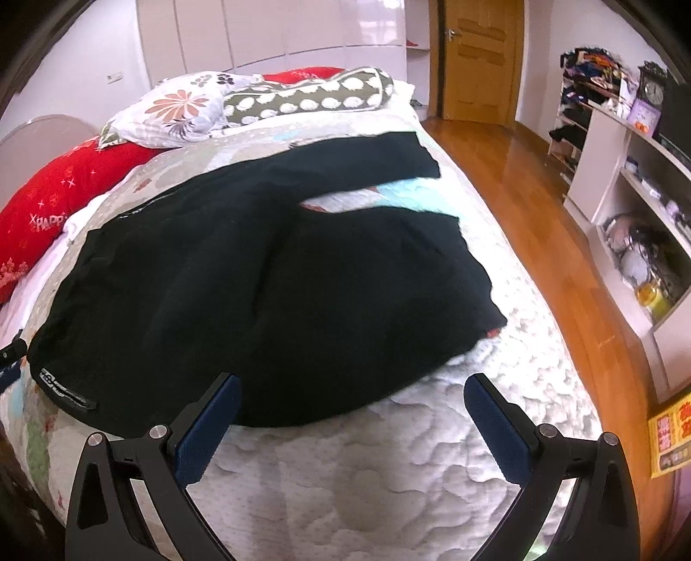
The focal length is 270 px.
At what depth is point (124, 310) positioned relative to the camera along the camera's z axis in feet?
0.520

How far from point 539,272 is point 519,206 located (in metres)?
0.483

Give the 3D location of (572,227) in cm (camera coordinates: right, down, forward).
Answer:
(116.2, -36.7, 100.6)

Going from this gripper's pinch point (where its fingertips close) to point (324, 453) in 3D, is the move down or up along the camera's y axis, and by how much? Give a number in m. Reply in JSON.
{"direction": "down", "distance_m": 0.041}

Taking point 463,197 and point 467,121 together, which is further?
point 467,121

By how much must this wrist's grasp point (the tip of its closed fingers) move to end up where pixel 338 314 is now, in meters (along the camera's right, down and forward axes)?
(-0.009, -0.026, 0.027)

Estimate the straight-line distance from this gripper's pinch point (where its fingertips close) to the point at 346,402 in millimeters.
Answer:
18

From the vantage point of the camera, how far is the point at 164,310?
0.149 metres

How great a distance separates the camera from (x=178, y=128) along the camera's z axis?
470 millimetres

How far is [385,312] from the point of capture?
0.154 metres

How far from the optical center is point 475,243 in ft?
0.701

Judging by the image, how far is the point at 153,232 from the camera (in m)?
0.184

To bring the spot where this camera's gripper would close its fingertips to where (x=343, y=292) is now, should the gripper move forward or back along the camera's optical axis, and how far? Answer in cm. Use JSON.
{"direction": "forward", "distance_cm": 3.7}

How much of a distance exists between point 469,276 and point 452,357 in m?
0.057

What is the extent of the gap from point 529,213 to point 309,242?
1.342 m

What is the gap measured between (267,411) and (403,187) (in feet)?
0.744

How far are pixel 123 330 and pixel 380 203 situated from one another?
0.245 m

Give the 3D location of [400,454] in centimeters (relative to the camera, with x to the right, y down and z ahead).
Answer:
(2.4, 7.7, 11.3)

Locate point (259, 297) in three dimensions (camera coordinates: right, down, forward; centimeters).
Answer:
(-6.0, 0.0, 16.6)

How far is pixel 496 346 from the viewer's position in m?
0.153

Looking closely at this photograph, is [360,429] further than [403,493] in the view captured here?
Yes

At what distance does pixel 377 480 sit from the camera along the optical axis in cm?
10.5

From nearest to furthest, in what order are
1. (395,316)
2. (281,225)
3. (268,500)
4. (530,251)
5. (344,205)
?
1. (268,500)
2. (395,316)
3. (281,225)
4. (344,205)
5. (530,251)

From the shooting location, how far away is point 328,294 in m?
0.165

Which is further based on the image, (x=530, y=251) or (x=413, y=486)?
(x=530, y=251)

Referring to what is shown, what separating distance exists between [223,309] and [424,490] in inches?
6.06

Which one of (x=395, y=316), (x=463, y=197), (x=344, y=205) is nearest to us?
(x=395, y=316)
